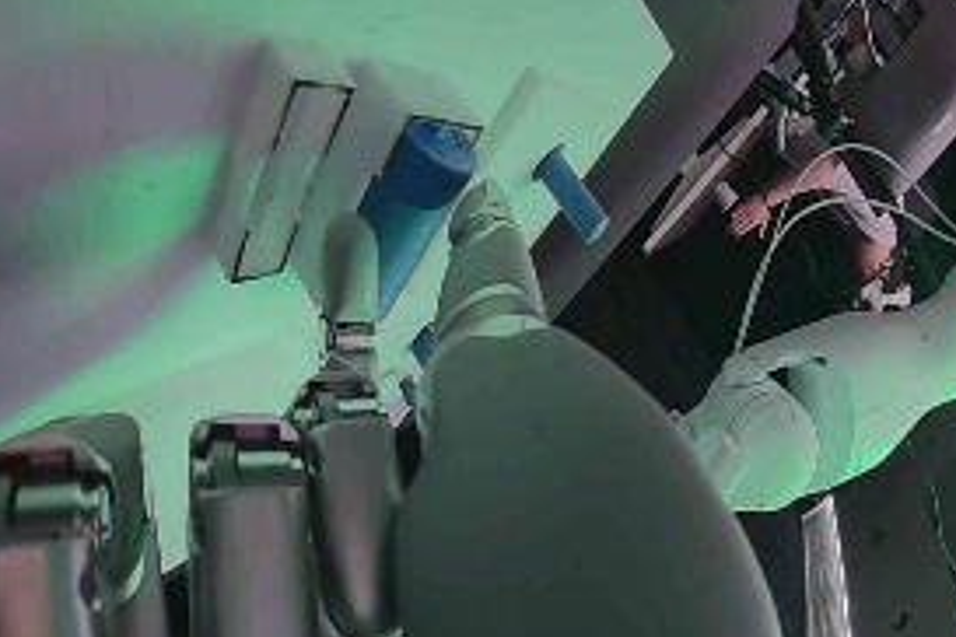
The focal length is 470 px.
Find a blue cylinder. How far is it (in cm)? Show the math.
Pixel: (414, 204)
Edge pixels: (368, 186), (438, 226)
Size in pixels = √((438 - 368)² + (226 - 186)²) = 81 px
Real size ≈ 2.2 cm
Distance from the camera = focal length · real size / size in pixels = 470 · 2.2 / 81 = 12.8 cm
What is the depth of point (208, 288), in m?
0.14
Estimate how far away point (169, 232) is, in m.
0.11
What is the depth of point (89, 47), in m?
0.07
